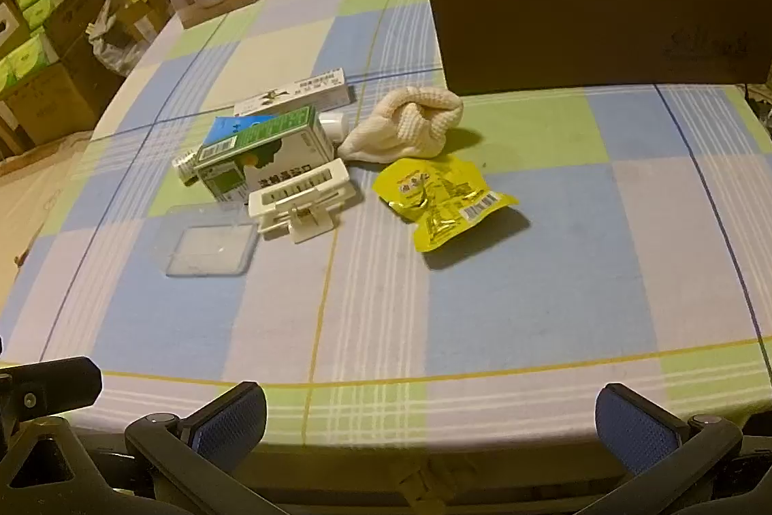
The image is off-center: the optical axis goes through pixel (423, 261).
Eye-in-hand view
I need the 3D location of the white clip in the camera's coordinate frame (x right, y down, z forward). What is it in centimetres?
(-10.1, -4.8, 38.6)
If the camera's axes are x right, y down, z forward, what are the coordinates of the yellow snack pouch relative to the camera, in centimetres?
(1.0, -5.3, 37.5)
